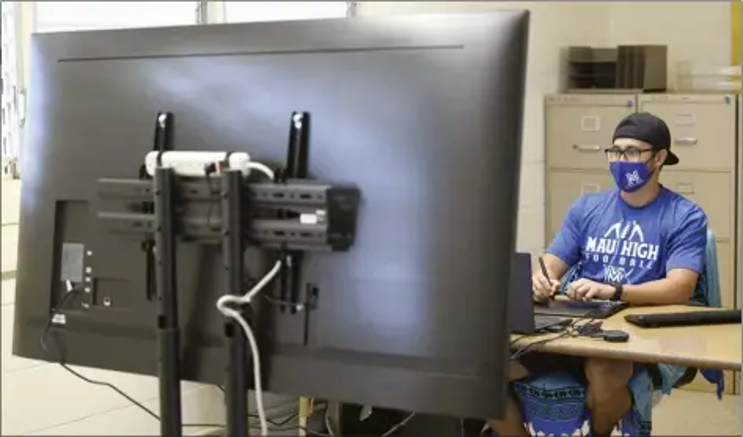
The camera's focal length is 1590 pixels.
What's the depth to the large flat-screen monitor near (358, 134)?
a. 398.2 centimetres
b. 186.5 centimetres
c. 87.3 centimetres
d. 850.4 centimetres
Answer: a. 398.2 centimetres
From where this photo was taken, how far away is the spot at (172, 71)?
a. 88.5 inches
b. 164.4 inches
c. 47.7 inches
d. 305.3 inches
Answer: b. 164.4 inches
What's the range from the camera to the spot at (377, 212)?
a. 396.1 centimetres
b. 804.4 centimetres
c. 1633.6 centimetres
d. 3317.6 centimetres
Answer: a. 396.1 centimetres
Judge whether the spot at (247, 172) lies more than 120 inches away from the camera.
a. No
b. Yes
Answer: b. Yes
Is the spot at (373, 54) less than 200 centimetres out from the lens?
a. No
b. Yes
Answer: a. No
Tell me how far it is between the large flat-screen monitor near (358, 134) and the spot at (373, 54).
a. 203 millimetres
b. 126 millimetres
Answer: a. 203 millimetres
